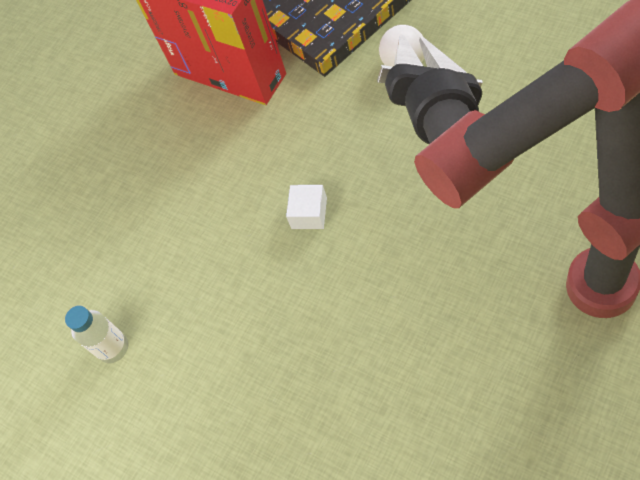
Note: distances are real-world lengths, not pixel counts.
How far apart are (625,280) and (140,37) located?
84.1 cm

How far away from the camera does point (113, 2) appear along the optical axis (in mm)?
1358

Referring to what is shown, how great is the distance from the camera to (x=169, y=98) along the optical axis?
1.239 meters

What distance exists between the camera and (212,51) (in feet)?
3.726

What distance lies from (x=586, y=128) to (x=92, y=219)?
70.4 centimetres

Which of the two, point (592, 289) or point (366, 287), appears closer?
point (592, 289)

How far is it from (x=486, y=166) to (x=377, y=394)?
0.360 m

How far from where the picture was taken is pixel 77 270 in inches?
44.25

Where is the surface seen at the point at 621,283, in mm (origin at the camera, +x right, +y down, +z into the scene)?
(346, 50, 919)

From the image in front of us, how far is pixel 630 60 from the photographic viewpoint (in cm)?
62.0

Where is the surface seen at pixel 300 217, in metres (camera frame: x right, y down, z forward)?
(-0.026, -0.030, 1.062)

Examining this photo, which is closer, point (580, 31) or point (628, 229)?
point (628, 229)

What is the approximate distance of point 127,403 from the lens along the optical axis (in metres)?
1.019

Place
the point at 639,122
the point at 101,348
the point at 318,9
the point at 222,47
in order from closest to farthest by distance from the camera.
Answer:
the point at 639,122 → the point at 101,348 → the point at 222,47 → the point at 318,9

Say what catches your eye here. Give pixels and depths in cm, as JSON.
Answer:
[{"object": "block", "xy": [306, 207], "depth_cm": 106.4}]

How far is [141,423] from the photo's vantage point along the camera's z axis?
1.003 metres

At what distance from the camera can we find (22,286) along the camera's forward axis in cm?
112.8

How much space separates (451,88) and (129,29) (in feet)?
2.372
